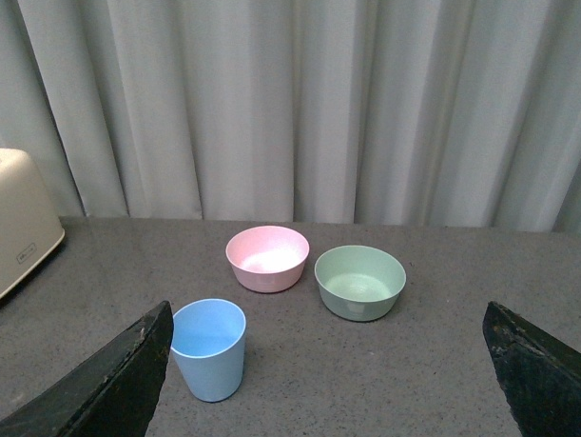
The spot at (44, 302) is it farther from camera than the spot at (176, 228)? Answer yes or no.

No

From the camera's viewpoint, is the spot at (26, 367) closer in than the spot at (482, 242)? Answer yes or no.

Yes

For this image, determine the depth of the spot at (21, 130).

62.3 centimetres

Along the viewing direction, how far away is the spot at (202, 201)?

71.5 centimetres

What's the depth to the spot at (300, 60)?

59.9 centimetres

